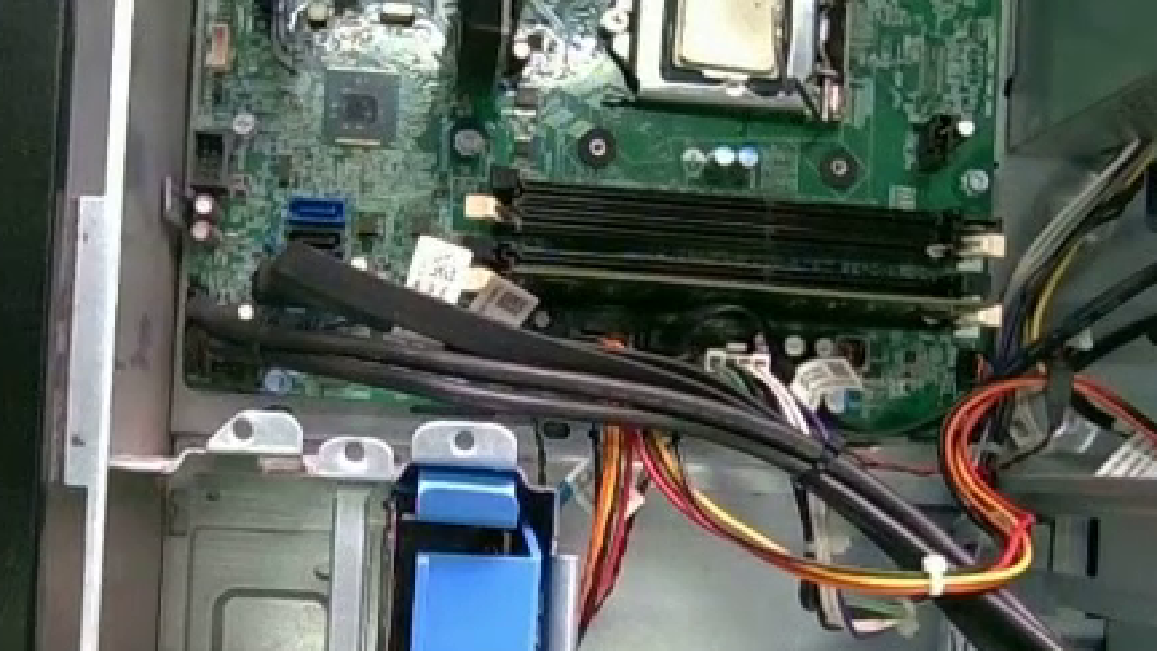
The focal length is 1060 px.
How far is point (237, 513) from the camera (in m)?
0.322
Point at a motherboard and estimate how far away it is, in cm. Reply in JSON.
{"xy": [662, 60], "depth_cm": 31.4}
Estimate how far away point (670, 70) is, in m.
0.314
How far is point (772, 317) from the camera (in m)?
0.307
